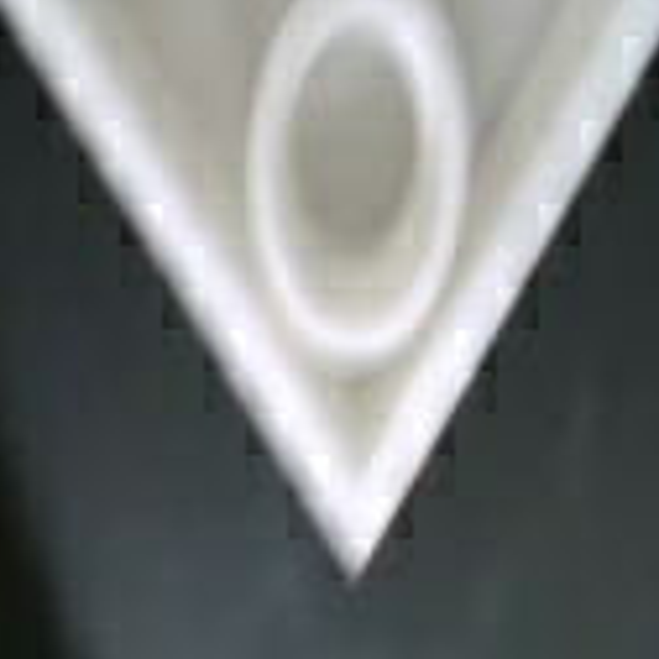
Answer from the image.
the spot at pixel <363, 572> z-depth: 161 millimeters
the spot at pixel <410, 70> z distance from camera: 148 millimeters
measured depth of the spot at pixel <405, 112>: 150 millimeters
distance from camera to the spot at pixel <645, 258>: 154 millimeters
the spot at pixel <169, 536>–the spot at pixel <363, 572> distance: 38 millimeters
